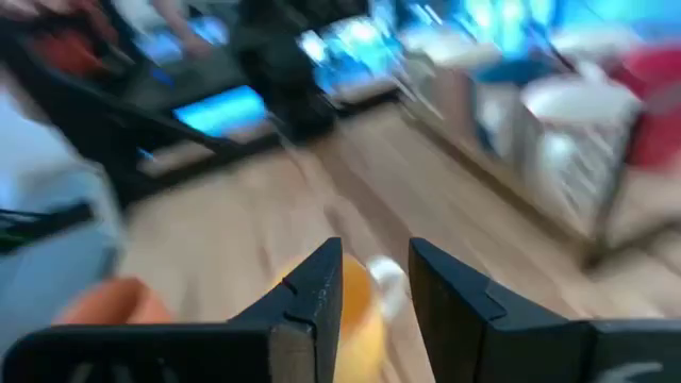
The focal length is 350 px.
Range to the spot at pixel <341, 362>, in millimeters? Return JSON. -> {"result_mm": 247}
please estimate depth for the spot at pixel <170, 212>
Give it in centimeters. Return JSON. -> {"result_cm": 59.3}
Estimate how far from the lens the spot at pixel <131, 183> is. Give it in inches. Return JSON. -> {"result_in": 24.7}
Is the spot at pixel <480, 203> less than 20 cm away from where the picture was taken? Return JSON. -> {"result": false}
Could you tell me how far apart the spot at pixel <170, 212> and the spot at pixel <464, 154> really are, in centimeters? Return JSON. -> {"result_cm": 49.5}
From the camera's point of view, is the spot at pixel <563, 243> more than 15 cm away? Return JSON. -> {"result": true}
